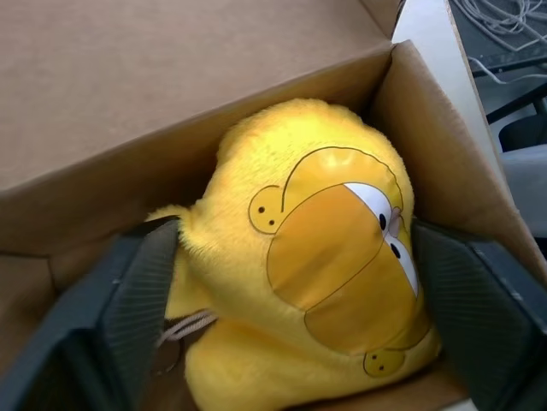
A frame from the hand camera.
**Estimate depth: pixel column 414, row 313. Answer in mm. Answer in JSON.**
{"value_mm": 91}

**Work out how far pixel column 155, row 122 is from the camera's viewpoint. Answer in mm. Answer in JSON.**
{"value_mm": 87}

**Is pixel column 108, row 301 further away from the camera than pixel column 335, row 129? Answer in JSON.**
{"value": false}

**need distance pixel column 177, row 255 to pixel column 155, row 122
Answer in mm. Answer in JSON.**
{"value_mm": 36}

